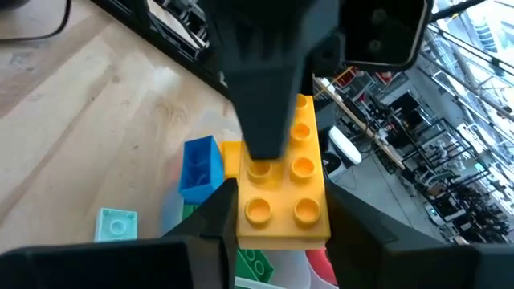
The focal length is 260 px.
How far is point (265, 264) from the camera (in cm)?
25.6
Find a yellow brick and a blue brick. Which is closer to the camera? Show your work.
Yellow brick: pixel (283, 213), depth ≈ 7.9 cm
Blue brick: pixel (202, 161), depth ≈ 24.5 cm
Comparison: 7.9 < 24.5
Closer to the camera: yellow brick
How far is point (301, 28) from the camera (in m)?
0.098
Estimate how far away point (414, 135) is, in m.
4.816
